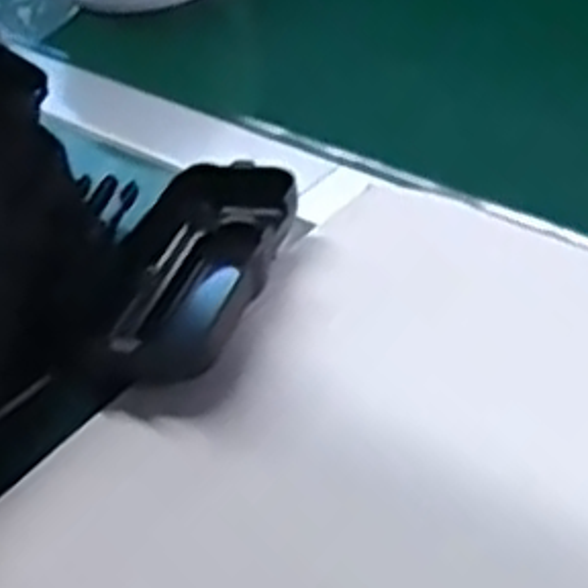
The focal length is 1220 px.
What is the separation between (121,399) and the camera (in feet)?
1.33

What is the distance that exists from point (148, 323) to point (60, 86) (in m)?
0.30

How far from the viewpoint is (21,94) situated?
0.52m

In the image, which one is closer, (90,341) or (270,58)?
(90,341)

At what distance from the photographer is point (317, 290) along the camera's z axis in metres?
0.44

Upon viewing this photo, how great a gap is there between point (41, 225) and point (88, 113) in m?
0.31

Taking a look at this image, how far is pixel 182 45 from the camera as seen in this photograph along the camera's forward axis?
0.69 meters

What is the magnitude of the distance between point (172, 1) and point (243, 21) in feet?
0.15

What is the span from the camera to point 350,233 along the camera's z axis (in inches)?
18.24

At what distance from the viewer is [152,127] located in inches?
29.46

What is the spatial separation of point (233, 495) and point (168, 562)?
0.03 metres

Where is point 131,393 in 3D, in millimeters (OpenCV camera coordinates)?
(-54, 33, 408)

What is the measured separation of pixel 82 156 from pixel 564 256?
0.22 meters

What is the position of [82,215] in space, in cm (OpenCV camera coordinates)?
(-7.5, -2.8, 42.8)

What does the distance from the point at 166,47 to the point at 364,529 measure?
0.38 m

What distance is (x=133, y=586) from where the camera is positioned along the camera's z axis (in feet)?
1.16

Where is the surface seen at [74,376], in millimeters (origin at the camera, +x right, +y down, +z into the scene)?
(-73, 27, 402)

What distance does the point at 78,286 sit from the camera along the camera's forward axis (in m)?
0.41

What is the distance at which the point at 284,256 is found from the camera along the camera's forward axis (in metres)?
0.45
